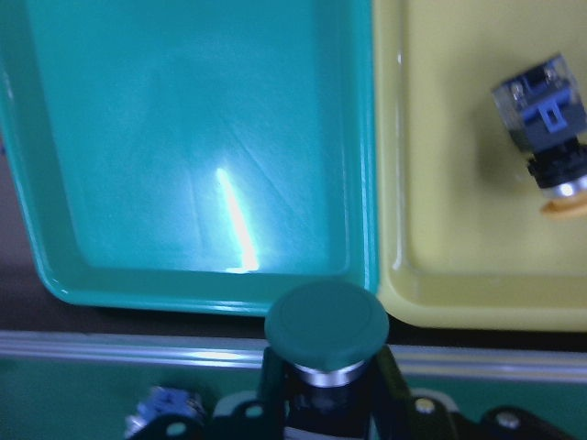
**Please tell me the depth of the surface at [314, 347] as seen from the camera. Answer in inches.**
approximately 5 in

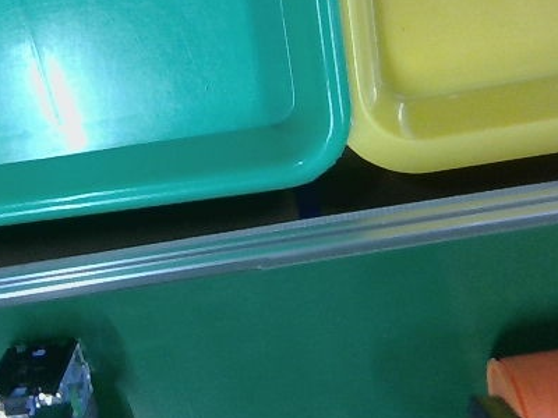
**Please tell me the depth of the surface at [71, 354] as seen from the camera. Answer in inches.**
approximately 10 in

